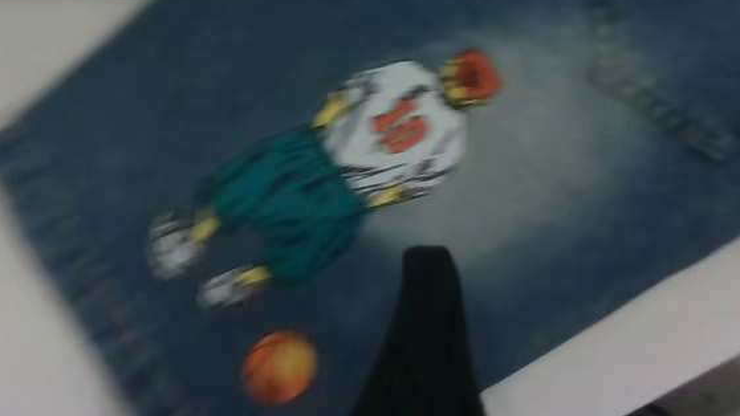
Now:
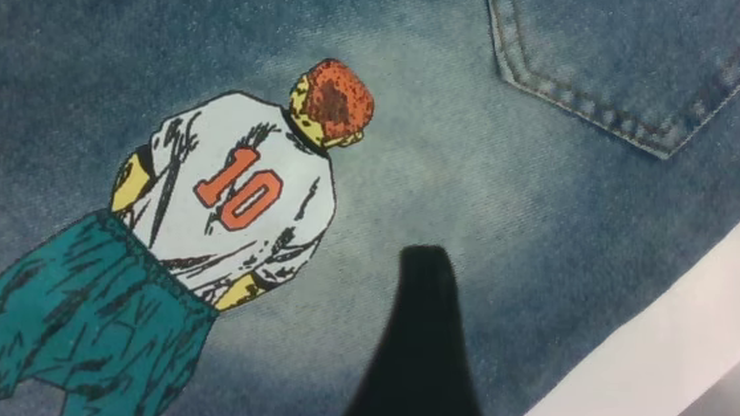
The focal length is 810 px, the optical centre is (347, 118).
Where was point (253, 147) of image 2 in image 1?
[414, 99]
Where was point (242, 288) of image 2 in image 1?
[390, 194]
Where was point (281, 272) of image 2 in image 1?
[420, 188]
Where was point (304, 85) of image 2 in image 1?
[455, 64]
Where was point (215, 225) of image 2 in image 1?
[379, 148]
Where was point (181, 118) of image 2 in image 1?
[368, 72]
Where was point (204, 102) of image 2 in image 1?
[386, 64]
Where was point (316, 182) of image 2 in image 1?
[453, 129]
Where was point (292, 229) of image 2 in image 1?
[432, 160]
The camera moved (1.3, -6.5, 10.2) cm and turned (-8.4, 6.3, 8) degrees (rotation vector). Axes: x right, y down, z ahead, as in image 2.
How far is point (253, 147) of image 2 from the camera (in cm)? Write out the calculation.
Match in image 1: (414, 99)
Lens distortion: small
Without the rotation = (414, 99) rotated by (8.4, -6.3, -8) degrees = (314, -24)
Disparity in y = -24 − 147 = -171 px
Pixels from centre = -24 − 118 = -142 px
Depth = (focal length × move down − pixels from centre × move ahead) / disparity = (810 × (-6.5) − (-142) × 10.2) / (-171) = (-5265 − (-1448.4)) / (-171) = -3816.6 / (-171) = 22.3 cm
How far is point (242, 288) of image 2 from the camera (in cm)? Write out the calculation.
Match in image 1: (390, 194)
Lens distortion: small
Without the rotation = (390, 194) rotated by (8.4, -6.3, -8) degrees = (303, 75)
Disparity in y = 75 − 288 = -213 px
Pixels from centre = 75 − 118 = -43 px
Depth = (focal length × move down − pixels from centre × move ahead) / disparity = (810 × (-6.5) − (-43) × 10.2) / (-213) = (-5265 − (-438.6)) / (-213) = -4826.4 / (-213) = 22.7 cm
